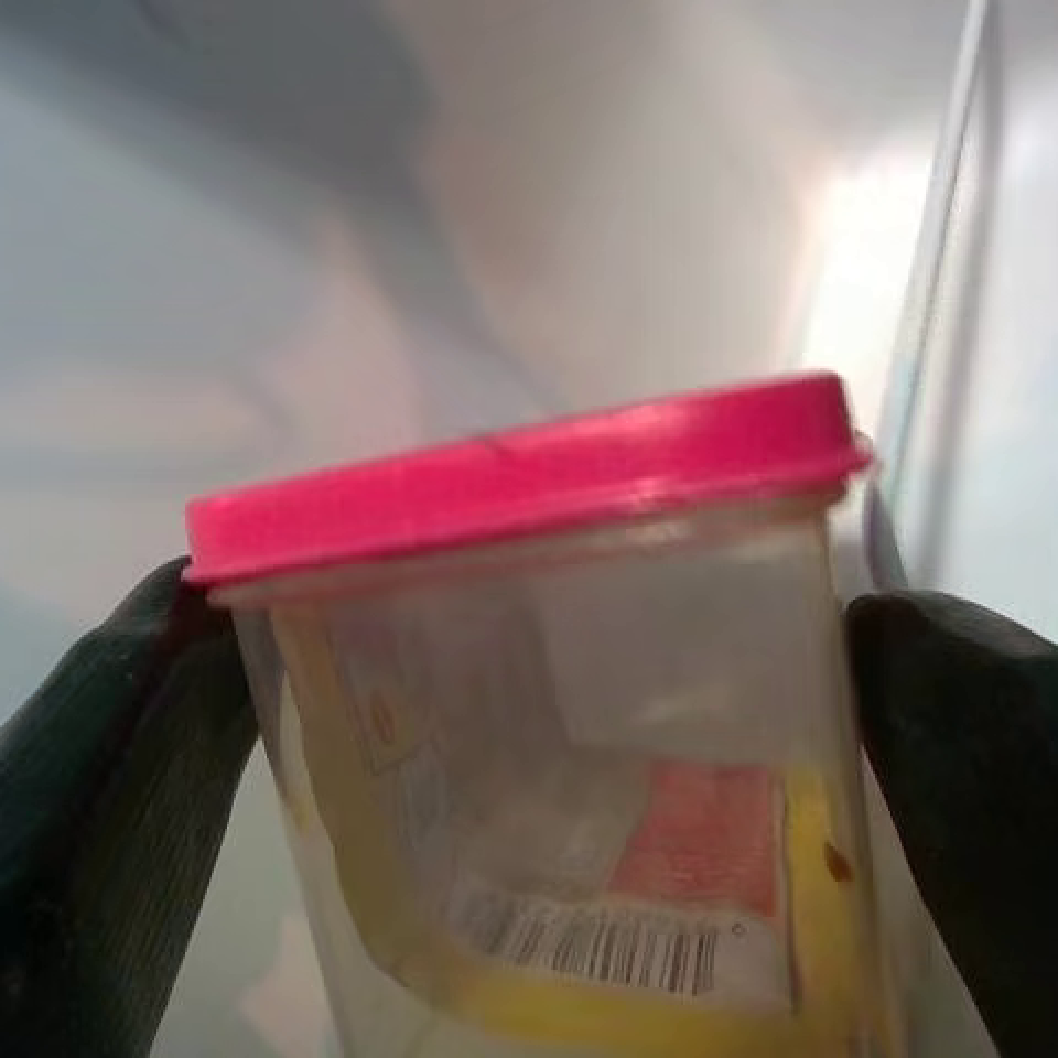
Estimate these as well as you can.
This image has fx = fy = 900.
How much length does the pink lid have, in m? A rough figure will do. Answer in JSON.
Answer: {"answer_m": 0.06}
